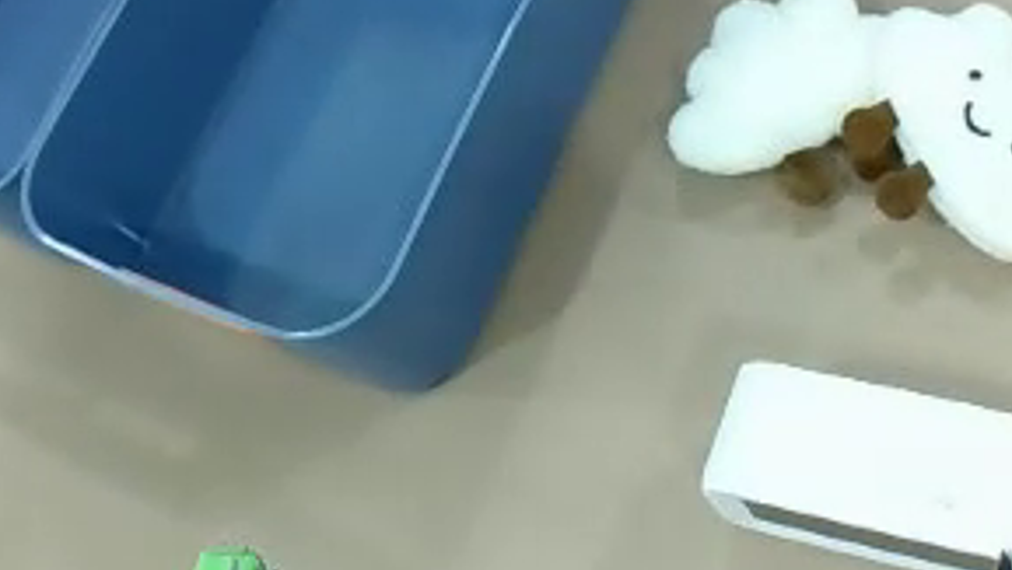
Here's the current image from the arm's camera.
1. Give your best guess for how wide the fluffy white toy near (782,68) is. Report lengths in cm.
8.0 centimeters
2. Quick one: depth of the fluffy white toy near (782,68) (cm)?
50.7 centimeters
